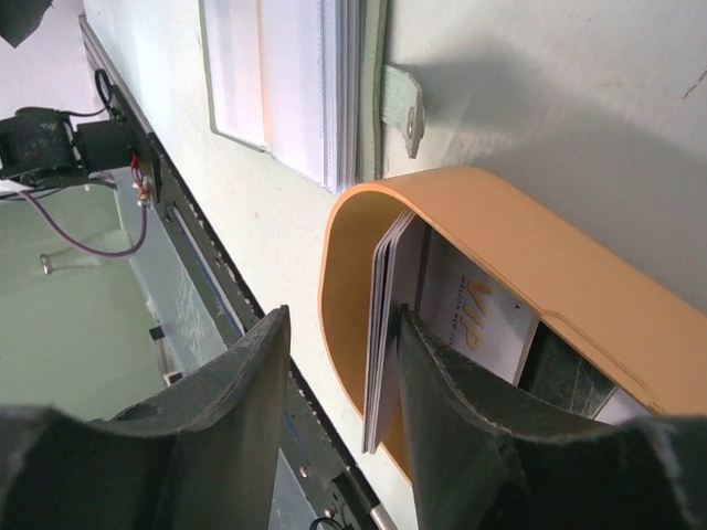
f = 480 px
What's the z-distance of point x=134, y=171 from the camera (millimeters)? 632 mm.
what depth is point x=635, y=52 at
Report lengths in millimeters. 111 mm.
Estimate, in the real 3D scene, the distance from point x=134, y=171 to point x=516, y=203. Report lengths in millimeters. 610 mm.
Which one is farther, camera-wise: point x=643, y=155 or point x=270, y=239? Point x=270, y=239.
camera distance: point x=516, y=203 less than point x=645, y=66? Answer yes or no. No.
